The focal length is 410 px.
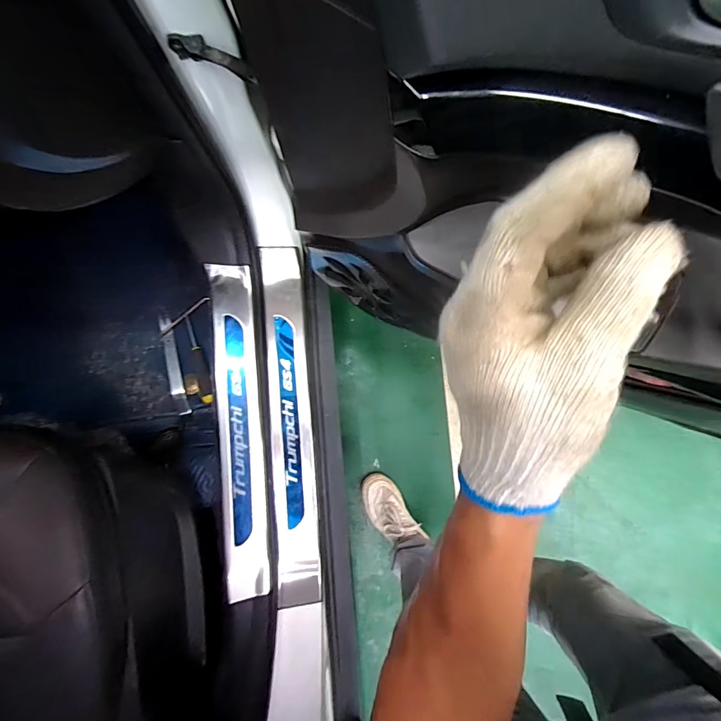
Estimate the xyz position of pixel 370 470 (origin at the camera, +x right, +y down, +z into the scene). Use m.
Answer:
(0.028, 0.302, 1.123)

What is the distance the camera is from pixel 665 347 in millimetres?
313

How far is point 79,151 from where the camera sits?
370 millimetres

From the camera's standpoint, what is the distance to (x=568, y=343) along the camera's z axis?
0.528ft

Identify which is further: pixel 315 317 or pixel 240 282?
pixel 315 317

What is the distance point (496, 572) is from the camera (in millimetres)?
206

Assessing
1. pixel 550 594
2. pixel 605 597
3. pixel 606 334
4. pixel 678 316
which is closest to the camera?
pixel 606 334

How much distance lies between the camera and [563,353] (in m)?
0.161

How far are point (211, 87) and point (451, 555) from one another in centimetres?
62.3

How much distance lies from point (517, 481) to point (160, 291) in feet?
2.496

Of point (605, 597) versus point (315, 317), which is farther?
point (315, 317)

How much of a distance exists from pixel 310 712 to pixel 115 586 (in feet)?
1.083

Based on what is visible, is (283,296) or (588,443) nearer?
(588,443)

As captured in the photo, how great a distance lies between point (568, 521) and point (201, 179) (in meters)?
1.213

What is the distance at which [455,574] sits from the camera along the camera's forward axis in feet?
0.716

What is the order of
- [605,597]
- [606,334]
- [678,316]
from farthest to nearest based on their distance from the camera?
[605,597] → [678,316] → [606,334]

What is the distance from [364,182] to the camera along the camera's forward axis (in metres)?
0.336

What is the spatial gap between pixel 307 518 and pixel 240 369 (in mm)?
292

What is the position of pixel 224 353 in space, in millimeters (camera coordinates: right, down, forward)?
(-234, -12, 700)

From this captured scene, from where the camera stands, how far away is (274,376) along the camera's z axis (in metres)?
0.760

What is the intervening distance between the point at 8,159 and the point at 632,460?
136.4cm

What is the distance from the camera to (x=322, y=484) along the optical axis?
0.788 metres

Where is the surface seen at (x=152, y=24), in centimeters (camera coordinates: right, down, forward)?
(-19.3, -31.2, 37.8)
